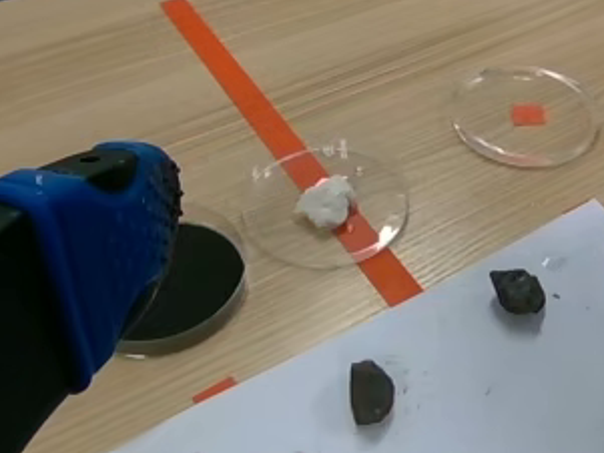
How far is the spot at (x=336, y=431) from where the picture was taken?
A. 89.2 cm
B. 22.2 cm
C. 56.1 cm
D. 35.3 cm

D

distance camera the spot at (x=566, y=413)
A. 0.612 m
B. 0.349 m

B

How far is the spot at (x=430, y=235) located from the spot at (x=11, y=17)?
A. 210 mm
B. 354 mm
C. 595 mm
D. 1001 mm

B

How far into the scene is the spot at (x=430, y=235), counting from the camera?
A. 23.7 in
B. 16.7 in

B

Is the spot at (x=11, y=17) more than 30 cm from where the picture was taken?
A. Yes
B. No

A

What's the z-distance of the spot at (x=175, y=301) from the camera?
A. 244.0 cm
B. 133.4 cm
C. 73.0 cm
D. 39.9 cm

D

